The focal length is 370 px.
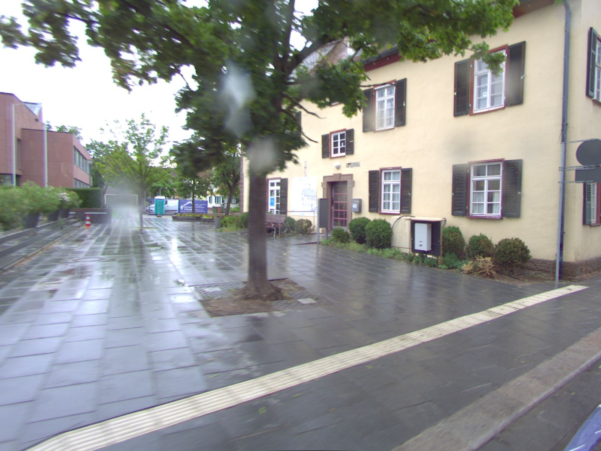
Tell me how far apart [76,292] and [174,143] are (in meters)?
3.00

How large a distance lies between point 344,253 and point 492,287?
428 cm

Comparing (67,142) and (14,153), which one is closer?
(14,153)

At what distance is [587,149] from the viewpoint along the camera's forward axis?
26.5ft

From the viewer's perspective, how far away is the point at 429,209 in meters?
12.0

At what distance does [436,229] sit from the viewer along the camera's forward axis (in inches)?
389

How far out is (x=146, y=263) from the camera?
9.00 metres

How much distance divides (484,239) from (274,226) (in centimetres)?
842

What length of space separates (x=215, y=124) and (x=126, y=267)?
5.32m

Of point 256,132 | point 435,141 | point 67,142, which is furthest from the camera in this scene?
point 67,142

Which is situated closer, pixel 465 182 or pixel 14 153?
pixel 465 182

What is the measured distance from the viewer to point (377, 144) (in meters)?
13.6

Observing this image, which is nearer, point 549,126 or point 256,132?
point 256,132

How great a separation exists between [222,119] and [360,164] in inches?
439

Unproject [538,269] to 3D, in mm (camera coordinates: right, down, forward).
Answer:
(6086, 1085, 9352)

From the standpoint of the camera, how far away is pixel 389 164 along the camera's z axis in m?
13.2

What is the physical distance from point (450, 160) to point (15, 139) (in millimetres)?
37162

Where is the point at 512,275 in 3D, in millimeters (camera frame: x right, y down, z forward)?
(5051, 1140, 8730)

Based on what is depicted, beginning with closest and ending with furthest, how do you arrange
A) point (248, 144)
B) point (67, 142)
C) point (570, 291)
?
point (248, 144) < point (570, 291) < point (67, 142)

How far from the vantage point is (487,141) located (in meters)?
11.0

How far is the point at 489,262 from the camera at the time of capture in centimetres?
882

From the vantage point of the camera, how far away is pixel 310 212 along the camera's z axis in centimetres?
1702

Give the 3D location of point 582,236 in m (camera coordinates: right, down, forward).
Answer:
(6.80, 0.27, 8.80)
